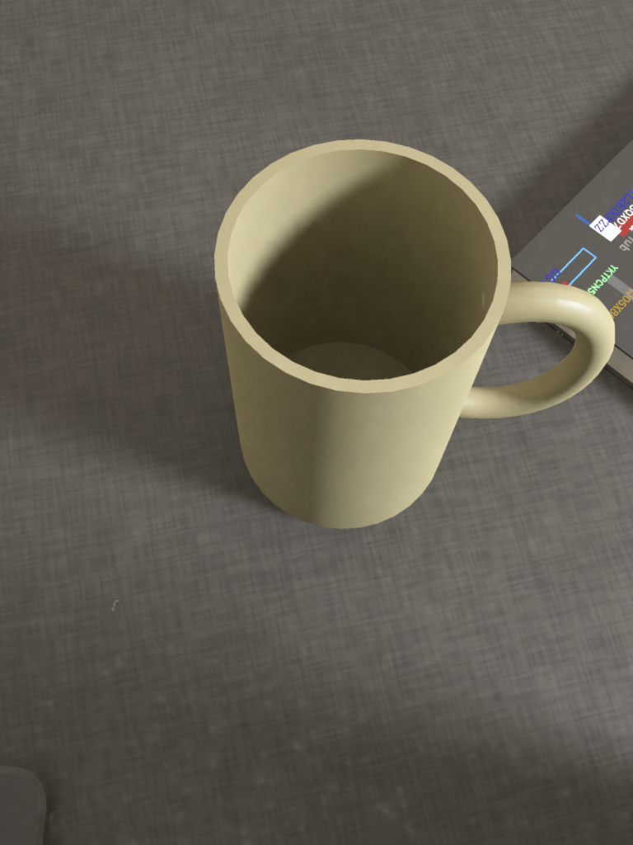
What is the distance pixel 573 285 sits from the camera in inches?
12.04

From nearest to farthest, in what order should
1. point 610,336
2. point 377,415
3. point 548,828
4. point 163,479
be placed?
point 377,415, point 610,336, point 548,828, point 163,479

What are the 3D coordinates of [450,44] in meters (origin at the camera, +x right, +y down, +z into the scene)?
(0.054, -0.153, 0.367)

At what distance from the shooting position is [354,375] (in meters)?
0.303

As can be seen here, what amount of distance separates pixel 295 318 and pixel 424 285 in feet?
0.152

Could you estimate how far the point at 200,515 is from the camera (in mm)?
288

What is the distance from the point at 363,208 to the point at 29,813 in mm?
186

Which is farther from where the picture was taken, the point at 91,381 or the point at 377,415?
the point at 91,381

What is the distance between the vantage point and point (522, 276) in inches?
12.23

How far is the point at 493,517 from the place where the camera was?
0.289 metres

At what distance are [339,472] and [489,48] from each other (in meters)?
0.218

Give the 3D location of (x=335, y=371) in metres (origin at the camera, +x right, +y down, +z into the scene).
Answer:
(0.007, -0.017, 0.304)

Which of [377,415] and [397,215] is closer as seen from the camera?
[377,415]

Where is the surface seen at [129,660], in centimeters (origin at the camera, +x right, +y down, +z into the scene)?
(-5.6, 7.1, 27.0)

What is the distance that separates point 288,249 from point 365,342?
0.218ft

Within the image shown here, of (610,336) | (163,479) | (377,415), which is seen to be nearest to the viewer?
(377,415)

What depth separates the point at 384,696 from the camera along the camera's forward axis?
267mm

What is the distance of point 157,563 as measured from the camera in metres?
0.281

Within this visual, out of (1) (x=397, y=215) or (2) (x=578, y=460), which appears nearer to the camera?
(1) (x=397, y=215)

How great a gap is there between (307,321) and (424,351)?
0.038 metres

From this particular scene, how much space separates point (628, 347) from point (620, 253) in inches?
1.43

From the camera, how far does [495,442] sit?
11.79 inches

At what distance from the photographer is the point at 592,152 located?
0.347m
